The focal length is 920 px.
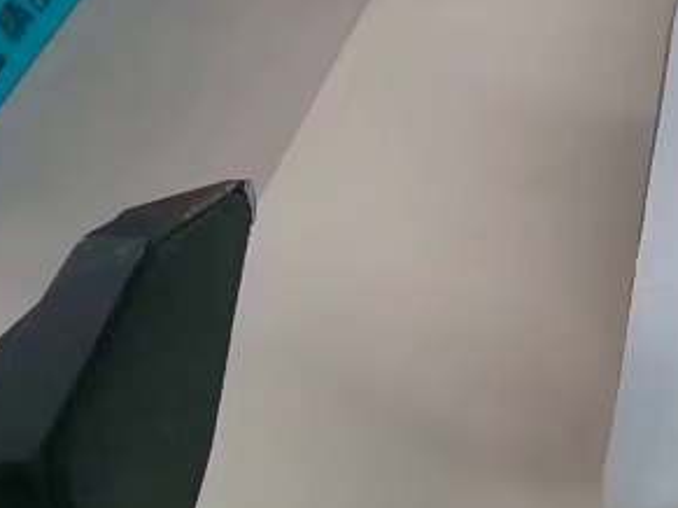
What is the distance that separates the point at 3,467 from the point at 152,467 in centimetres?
1.6

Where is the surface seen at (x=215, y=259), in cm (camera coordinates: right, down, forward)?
(-1.2, 0.0, 9.3)

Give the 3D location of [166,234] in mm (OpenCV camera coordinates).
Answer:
(-15, -2, 83)

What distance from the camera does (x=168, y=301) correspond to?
0.267ft

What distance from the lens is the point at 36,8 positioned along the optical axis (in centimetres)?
41.9

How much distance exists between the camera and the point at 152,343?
78 mm

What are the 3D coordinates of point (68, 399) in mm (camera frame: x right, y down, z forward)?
(-18, 10, 67)

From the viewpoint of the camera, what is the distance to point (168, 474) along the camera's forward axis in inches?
3.21

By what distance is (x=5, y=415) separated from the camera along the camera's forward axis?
67 mm

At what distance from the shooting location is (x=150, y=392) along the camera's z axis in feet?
0.255

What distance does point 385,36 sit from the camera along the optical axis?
32.5cm

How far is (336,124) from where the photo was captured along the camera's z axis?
31.5 centimetres

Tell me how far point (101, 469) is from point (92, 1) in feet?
1.271

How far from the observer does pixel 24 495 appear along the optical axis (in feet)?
0.214
